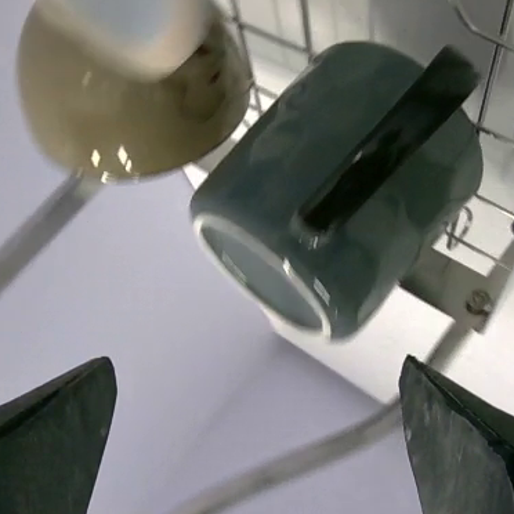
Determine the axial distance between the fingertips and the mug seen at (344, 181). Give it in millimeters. 60 millimeters
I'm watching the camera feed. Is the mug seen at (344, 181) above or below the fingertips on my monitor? above
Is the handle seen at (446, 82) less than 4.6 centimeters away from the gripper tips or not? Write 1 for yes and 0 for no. 0
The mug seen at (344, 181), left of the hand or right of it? right
